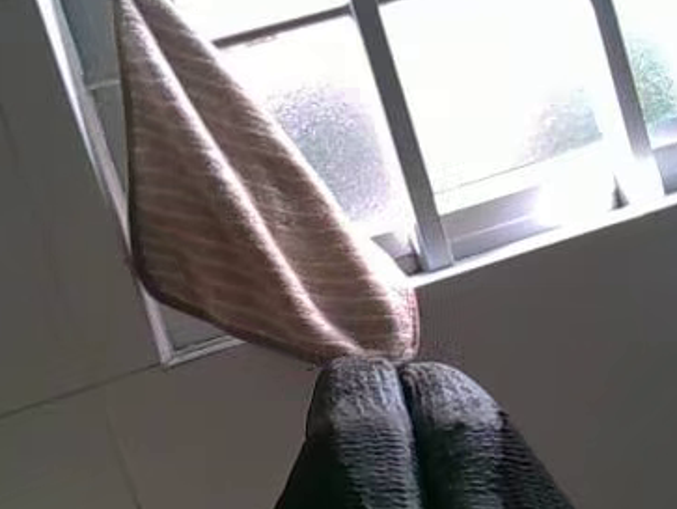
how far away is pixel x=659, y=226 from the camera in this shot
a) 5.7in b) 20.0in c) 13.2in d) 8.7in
b
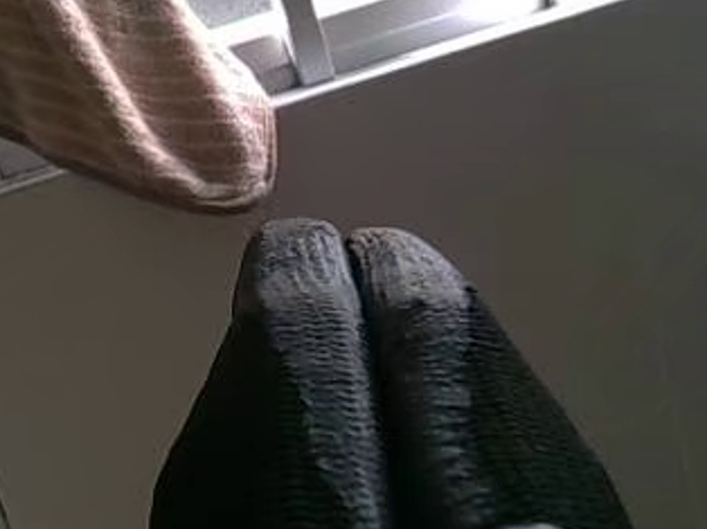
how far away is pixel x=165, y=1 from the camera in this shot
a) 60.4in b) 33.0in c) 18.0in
c
